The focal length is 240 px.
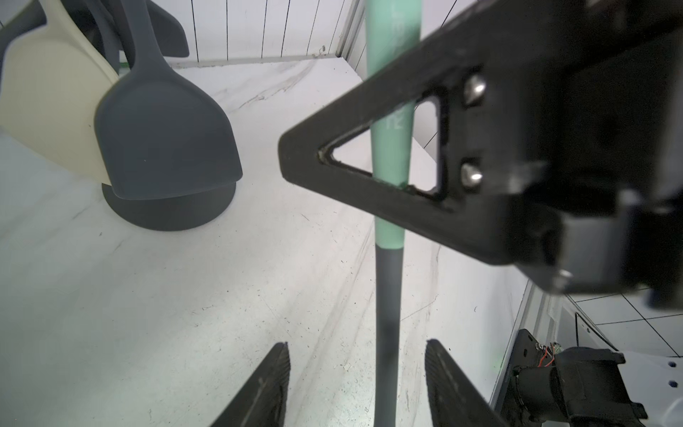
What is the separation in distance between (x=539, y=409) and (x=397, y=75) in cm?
46.2

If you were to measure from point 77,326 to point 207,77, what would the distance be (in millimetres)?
370

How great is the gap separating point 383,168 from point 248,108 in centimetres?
41.7

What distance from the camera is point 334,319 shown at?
0.314 meters

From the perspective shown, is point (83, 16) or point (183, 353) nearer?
point (83, 16)

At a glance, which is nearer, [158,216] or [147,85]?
[147,85]

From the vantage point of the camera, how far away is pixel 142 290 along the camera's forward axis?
245 millimetres

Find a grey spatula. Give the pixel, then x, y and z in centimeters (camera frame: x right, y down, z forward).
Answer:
[166,129], at (-14.6, -6.3, 18.7)

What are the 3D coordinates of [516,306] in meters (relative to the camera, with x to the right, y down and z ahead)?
(0.317, 0.168, 0.467)

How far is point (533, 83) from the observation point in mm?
55

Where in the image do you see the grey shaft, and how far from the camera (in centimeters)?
(388, 295), 9.6 centimeters

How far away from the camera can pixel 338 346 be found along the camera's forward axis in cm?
30.0

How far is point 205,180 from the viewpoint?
0.736ft

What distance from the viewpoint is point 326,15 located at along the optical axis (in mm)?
551

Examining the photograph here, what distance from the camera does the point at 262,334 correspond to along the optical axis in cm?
27.2

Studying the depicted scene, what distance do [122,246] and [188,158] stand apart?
0.138 m

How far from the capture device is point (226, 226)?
31.0cm

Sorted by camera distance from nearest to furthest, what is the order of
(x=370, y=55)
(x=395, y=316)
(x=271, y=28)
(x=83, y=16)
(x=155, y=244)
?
1. (x=370, y=55)
2. (x=395, y=316)
3. (x=83, y=16)
4. (x=155, y=244)
5. (x=271, y=28)

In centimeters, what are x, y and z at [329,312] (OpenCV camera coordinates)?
(-3.1, 12.0, 31.5)
